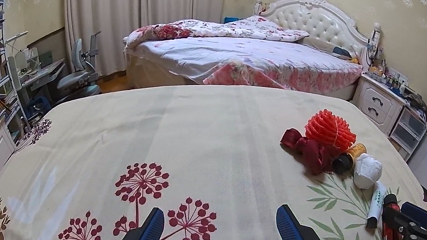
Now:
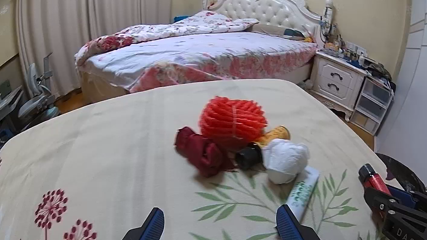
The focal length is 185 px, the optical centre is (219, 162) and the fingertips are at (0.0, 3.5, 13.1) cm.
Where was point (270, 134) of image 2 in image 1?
[356, 148]
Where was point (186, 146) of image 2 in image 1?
[298, 145]
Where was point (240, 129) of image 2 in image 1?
[339, 140]
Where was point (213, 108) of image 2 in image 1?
[323, 118]
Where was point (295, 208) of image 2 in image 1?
[378, 209]
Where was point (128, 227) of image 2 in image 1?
[254, 210]
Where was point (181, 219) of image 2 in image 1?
[300, 207]
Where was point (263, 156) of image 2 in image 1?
[356, 164]
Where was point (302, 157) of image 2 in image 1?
[380, 170]
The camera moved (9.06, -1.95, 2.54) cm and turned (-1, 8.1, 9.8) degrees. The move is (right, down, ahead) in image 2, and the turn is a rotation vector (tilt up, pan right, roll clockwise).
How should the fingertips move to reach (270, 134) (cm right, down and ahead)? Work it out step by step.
Match in image 1: (356, 148)
Lens distortion: too large to triangulate
Depth by eye ≈ 19.3 cm
Right of the camera ≈ 5.5 cm
Down from the camera ≈ -3.1 cm
From the fingertips = (right, down, depth) - fingertips = (5.5, -3.1, 19.3) - (0.0, 3.5, 13.1) = (5.5, -6.6, 6.2) cm
Between the fingers? no
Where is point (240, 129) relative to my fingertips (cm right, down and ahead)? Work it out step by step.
Match in image 1: (339, 140)
Lens distortion: too large to triangulate
Depth by eye ≈ 18.2 cm
Right of the camera = (x - centre x) * depth / focal length = (240 - 219) * 18.2 / 185 = 2.1 cm
Down from the camera = (y - centre y) * depth / focal length = (129 - 162) * 18.2 / 185 = -3.2 cm
From the fingertips = (right, down, depth) - fingertips = (2.1, -3.2, 18.2) - (0.0, 3.5, 13.1) = (2.1, -6.7, 5.1) cm
Between the fingers? no
